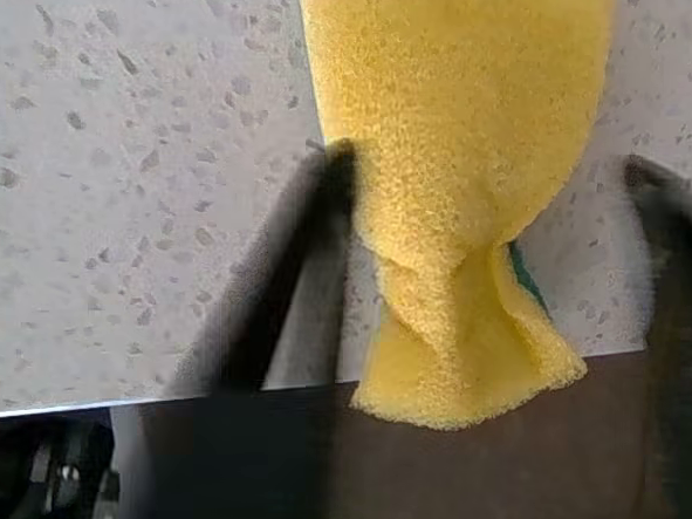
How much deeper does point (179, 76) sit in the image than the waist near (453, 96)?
About 2.1 cm.
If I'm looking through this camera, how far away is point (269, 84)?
About 15.7 cm.
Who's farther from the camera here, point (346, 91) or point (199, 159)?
Point (199, 159).
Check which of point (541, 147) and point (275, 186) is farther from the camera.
Point (275, 186).
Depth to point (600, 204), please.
About 17.1 cm.
